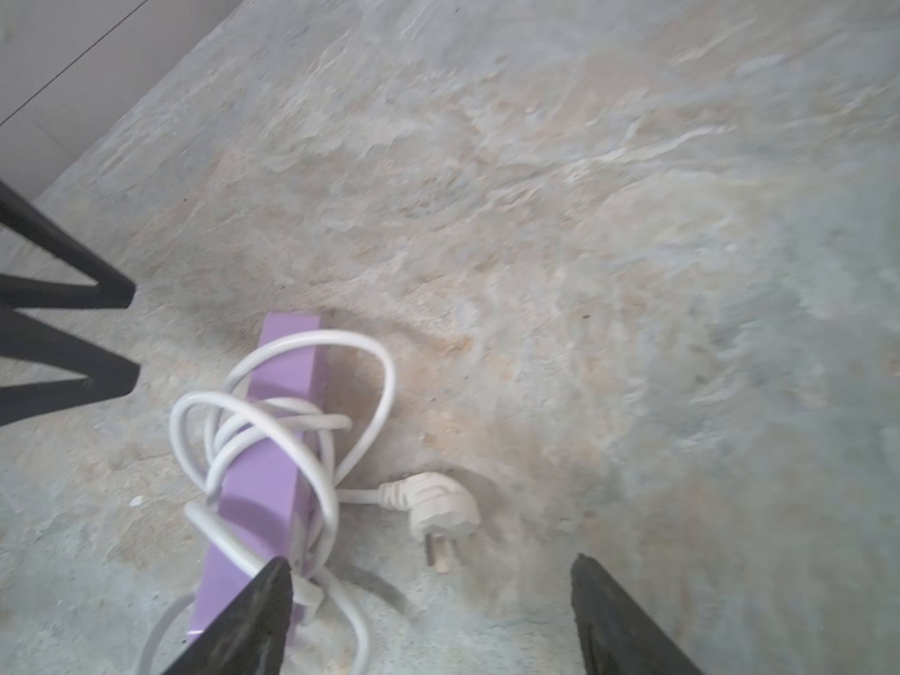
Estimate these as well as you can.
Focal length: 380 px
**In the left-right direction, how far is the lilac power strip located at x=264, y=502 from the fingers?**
8 centimetres left

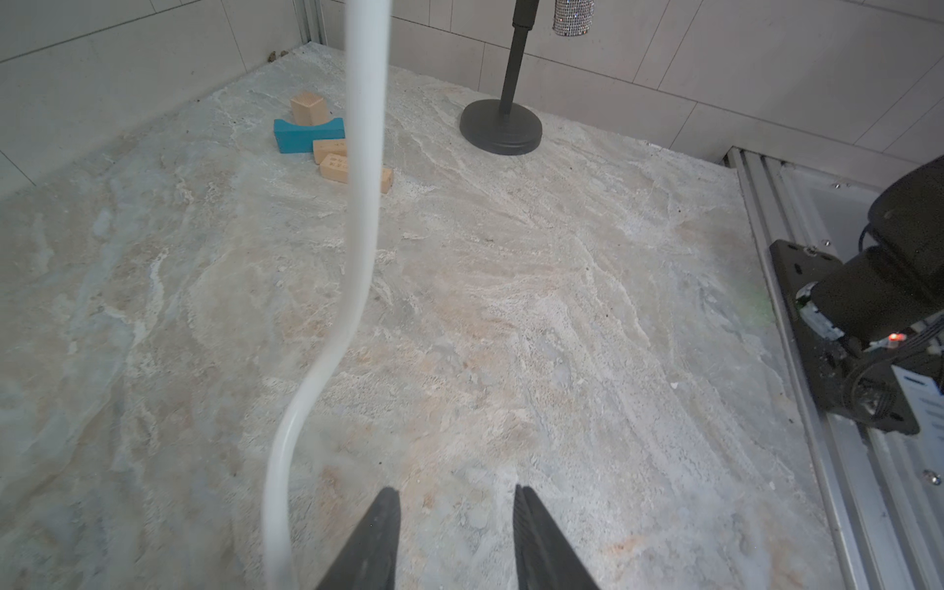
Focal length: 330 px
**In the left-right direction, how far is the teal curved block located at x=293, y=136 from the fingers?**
18 centimetres left

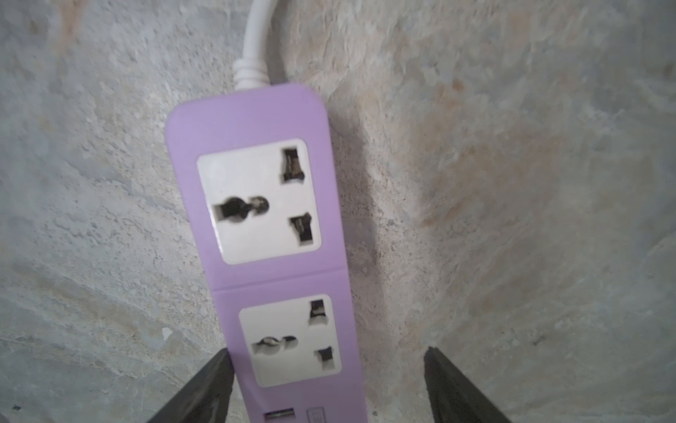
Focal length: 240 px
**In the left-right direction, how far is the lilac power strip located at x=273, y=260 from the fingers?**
2 centimetres left

